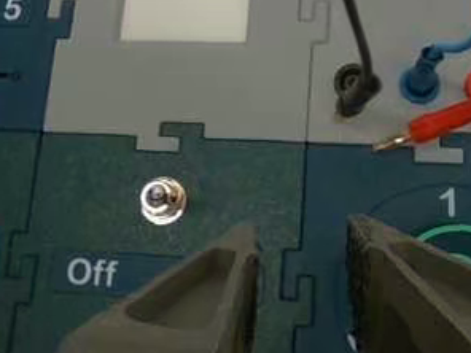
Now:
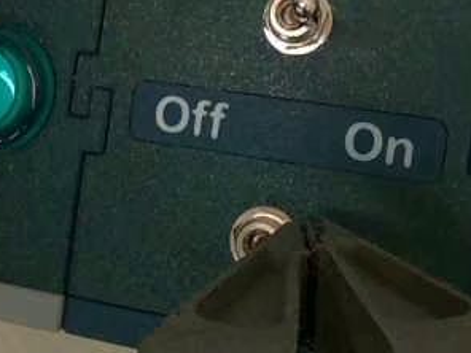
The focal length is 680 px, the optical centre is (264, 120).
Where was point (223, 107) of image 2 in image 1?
[114, 264]
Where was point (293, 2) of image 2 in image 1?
[159, 188]
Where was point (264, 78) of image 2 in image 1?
[142, 242]
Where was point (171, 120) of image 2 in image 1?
[78, 275]
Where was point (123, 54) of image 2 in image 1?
[44, 231]
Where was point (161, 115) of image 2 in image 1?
[71, 272]
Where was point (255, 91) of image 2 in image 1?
[136, 251]
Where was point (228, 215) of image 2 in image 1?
hidden
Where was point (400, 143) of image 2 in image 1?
hidden
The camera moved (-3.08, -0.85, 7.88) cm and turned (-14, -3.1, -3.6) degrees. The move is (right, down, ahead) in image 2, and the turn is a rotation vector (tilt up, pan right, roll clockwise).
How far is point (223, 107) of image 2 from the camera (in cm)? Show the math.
Same point in image 1: (114, 264)
Lens distortion: small
Without the rotation = (114, 264) rotated by (14, 3.1, 3.6) degrees = (152, 87)
Shift in x = 152 - 223 = -71 px
Pixels from centre = 152 - 264 = -112 px
Depth = (focal length · move right - pixels from centre · move ahead) / shift = (680 · (-3.08) - (-112) · 7.88) / (-71) = (-2094.4 - (-882.56)) / (-71) = -1211.84 / (-71) = 17.1 cm
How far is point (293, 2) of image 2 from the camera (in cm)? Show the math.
Same point in image 1: (159, 188)
Lens distortion: small
Without the rotation = (159, 188) rotated by (14, 3.1, 3.6) degrees = (197, 15)
Shift in x = 197 - 293 = -96 px
Pixels from centre = 197 - 264 = -67 px
Depth = (focal length · move right - pixels from centre · move ahead) / shift = (680 · (-3.08) - (-67) · 7.88) / (-96) = (-2094.4 - (-527.96)) / (-96) = -1566.44 / (-96) = 16.3 cm
